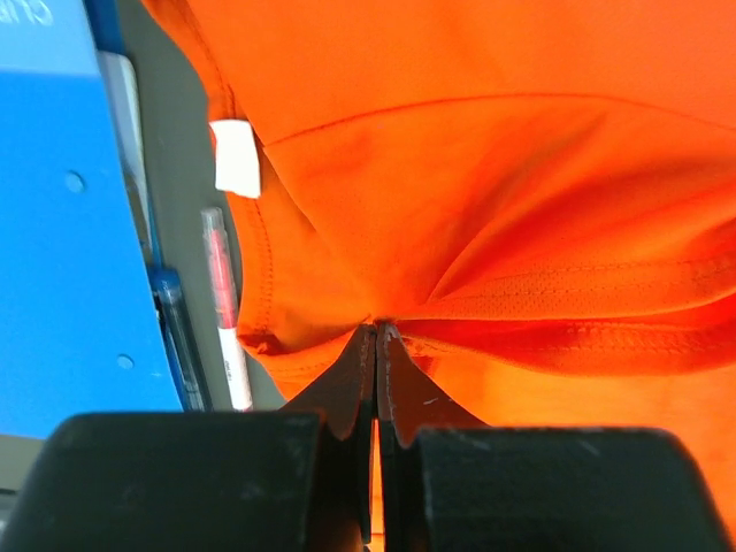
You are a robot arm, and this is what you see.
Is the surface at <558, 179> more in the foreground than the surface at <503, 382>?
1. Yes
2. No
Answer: 1
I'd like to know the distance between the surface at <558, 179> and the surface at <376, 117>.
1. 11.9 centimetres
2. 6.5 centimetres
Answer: 2
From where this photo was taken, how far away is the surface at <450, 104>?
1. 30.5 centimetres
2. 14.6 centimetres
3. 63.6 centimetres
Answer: 2
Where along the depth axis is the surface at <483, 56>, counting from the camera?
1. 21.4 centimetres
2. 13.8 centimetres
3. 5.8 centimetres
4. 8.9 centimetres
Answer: 2
